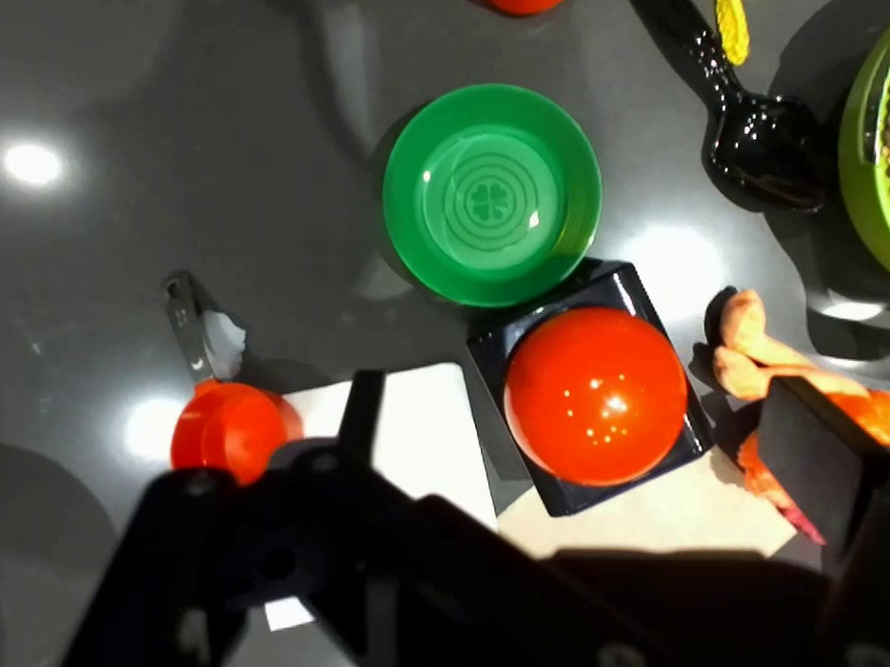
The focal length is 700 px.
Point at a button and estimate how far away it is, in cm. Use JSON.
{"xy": [596, 395], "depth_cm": 32.6}
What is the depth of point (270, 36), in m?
0.42
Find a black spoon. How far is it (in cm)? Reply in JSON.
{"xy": [759, 143], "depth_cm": 39.5}
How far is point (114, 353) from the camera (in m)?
0.45
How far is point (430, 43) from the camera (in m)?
0.42
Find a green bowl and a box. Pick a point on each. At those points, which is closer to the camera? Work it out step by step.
Green bowl: pixel (491, 195), depth ≈ 42.3 cm
Box: pixel (567, 497), depth ≈ 36.9 cm
Compare the depths: 36.9 < 42.3
Closer: box
